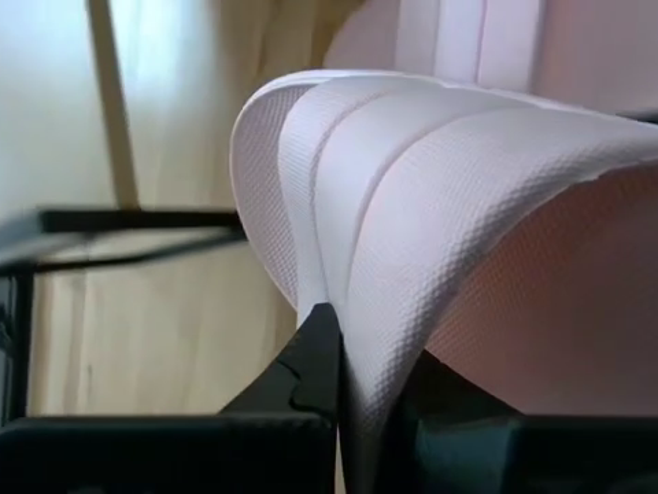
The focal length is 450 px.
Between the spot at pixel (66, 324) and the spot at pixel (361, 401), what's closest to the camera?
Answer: spot at pixel (361, 401)
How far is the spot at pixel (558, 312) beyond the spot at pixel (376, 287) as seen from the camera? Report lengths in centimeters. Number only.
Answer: 5.0
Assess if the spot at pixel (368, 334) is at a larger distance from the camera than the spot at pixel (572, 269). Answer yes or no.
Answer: No
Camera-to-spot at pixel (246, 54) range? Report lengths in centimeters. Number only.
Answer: 33.3
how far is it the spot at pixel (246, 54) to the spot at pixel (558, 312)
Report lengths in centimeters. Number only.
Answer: 29.1
